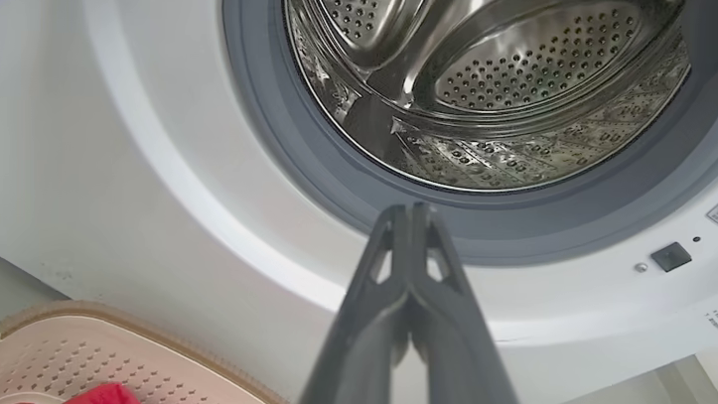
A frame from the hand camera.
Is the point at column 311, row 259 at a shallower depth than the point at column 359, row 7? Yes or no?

Yes

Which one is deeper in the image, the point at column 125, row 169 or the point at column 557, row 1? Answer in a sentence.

The point at column 557, row 1 is farther.

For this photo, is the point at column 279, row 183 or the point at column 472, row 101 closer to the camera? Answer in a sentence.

The point at column 279, row 183 is nearer the lens.

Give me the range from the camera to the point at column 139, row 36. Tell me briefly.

33.9 cm, roughly.

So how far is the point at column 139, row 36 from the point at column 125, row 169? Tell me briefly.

Approximately 10.3 cm.

